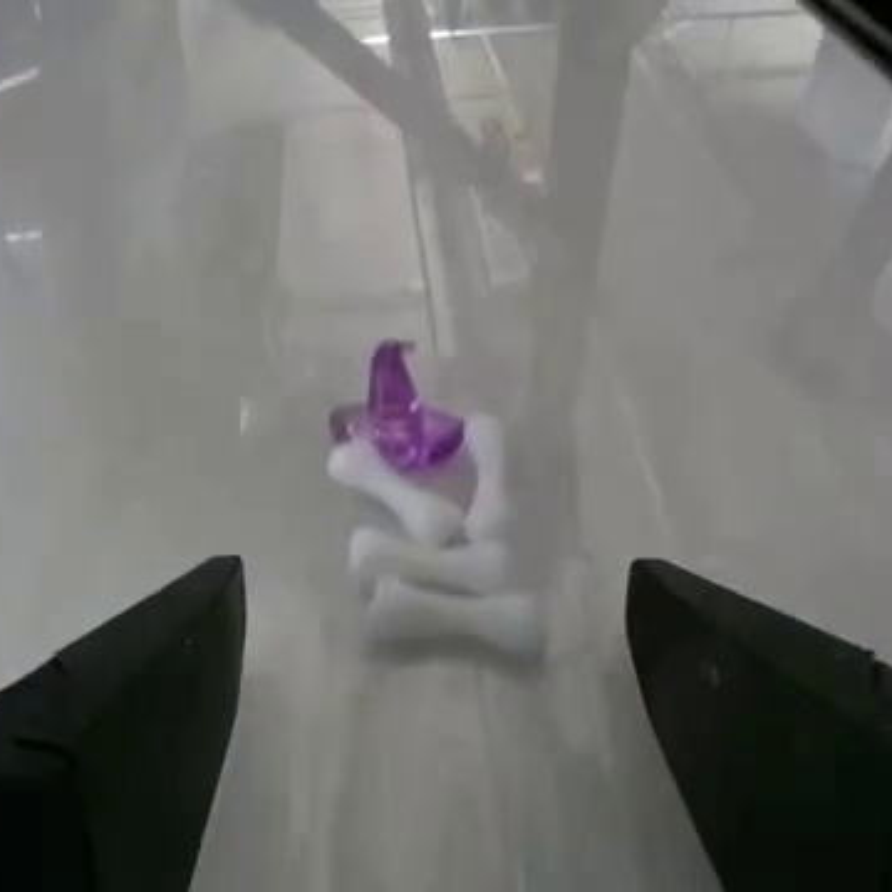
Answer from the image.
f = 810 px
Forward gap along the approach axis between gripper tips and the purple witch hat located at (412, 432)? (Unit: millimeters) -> 33
